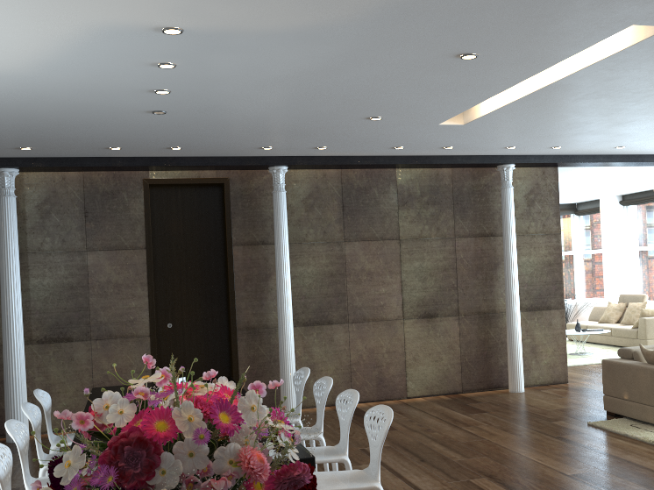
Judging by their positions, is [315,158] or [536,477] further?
[315,158]

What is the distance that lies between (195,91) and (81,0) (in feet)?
6.34

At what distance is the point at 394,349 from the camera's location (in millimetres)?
9672

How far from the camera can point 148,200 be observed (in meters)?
9.03

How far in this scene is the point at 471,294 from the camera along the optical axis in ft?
32.6

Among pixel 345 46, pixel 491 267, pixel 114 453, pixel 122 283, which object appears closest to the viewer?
pixel 114 453

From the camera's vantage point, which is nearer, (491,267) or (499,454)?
(499,454)

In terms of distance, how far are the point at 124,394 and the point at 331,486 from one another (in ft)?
8.61

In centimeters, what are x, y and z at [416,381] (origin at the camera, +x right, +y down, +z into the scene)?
(113, 172, 972)

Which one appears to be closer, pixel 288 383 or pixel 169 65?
pixel 169 65

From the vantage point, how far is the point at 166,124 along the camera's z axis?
6917 millimetres

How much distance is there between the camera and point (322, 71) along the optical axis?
5306 mm

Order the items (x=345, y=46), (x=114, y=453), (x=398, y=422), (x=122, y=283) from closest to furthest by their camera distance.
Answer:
(x=114, y=453), (x=345, y=46), (x=398, y=422), (x=122, y=283)

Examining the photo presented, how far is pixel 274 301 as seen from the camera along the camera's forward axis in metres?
9.33

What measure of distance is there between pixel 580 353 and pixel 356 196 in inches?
235

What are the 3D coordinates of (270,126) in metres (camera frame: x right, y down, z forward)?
(-0.52, -1.08, 7.19)

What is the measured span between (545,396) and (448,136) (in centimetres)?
350

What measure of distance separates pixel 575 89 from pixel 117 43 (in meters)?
3.58

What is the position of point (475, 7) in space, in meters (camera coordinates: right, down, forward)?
(0.79, -1.25, 4.12)

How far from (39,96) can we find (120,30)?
1718mm

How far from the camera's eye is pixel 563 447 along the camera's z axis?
6.71m

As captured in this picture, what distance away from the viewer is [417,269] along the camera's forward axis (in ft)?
32.1

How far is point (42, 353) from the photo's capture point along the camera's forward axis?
8.68m
